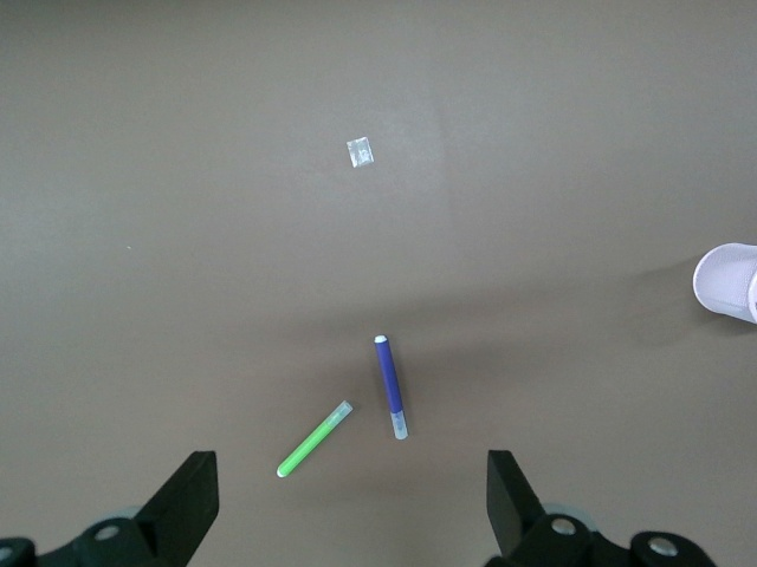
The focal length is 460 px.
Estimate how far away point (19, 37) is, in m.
0.521
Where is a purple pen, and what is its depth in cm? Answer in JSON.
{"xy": [389, 385], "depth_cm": 55.6}
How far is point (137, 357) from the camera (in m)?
0.579
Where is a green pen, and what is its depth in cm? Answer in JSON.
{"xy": [315, 438], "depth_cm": 57.2}
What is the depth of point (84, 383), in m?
0.589
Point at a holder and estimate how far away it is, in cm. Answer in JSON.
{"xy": [731, 280], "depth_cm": 46.8}
